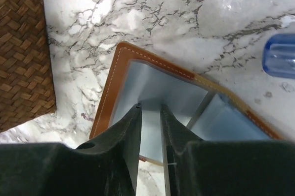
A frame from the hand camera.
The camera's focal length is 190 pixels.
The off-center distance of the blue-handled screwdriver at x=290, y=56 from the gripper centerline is 0.071 meters to the right.
